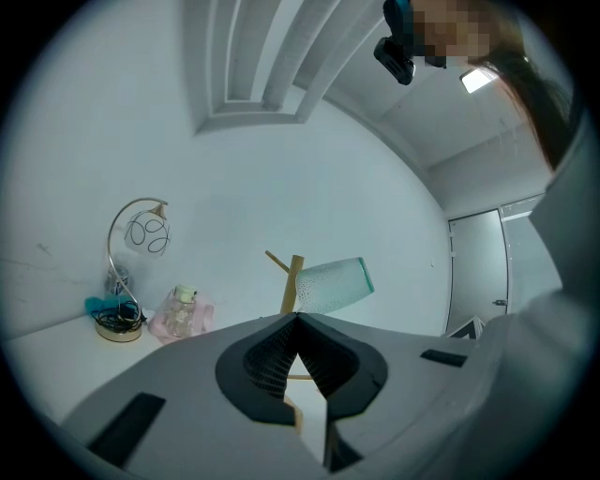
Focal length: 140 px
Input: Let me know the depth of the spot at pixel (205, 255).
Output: 19.1 in
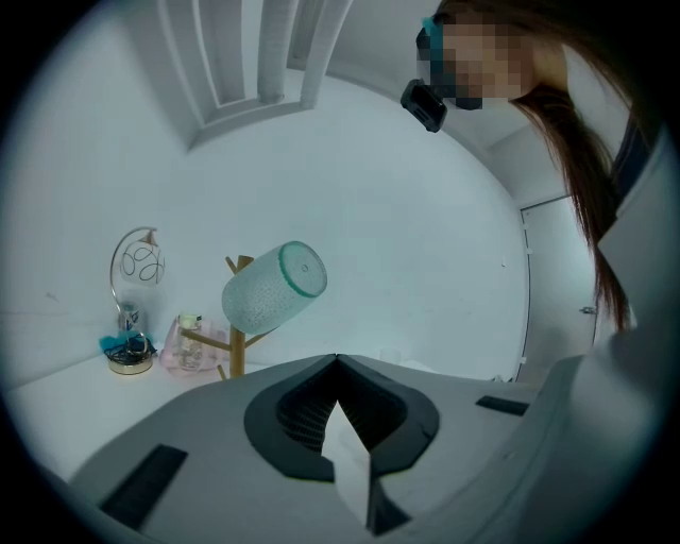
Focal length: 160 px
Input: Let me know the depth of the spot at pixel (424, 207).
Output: 31.1 in
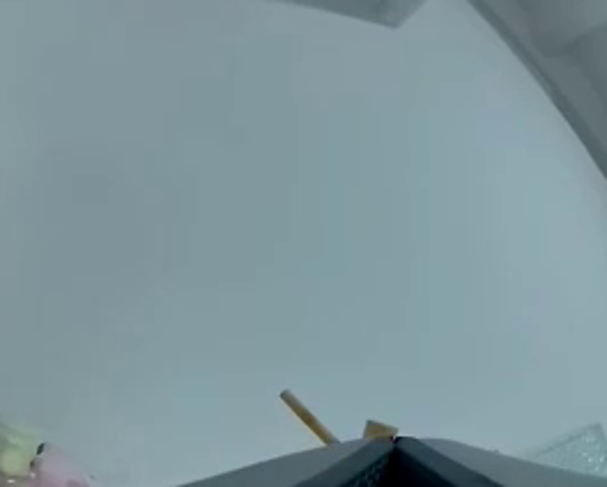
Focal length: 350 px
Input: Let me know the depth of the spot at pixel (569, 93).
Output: 66.1 in
